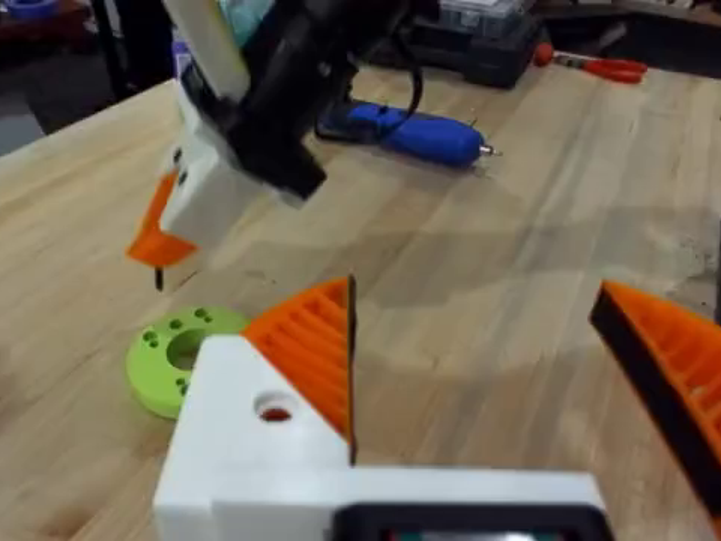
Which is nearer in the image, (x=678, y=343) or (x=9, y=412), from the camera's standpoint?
(x=678, y=343)

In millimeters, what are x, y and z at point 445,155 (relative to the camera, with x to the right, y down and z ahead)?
(90, -122, 586)

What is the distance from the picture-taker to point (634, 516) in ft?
1.009

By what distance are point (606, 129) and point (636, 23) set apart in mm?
483

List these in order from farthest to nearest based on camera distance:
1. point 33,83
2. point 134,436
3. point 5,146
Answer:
1. point 33,83
2. point 5,146
3. point 134,436

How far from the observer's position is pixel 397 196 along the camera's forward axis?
1.827 feet

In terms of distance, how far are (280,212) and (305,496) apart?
17.73 inches

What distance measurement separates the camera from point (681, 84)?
81.2 centimetres

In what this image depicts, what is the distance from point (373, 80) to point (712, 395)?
2.412 feet

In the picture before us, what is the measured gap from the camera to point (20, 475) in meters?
0.310

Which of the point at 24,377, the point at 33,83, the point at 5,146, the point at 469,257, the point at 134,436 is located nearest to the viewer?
the point at 134,436

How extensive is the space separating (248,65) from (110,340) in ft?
0.758

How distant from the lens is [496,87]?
0.783m

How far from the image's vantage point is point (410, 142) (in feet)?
1.960

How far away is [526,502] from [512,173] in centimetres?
55.0

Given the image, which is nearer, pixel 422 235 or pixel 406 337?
pixel 406 337

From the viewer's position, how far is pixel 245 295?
43.5cm

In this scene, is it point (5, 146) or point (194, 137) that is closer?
point (194, 137)

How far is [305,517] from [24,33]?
5.481ft

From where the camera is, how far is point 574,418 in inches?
14.01

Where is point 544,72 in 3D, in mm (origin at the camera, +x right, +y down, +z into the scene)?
(276, -297, 836)

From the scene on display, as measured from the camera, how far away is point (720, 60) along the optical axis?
885 mm

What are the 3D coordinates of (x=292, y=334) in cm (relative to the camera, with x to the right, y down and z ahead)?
(-1.8, 1.7, 14.2)
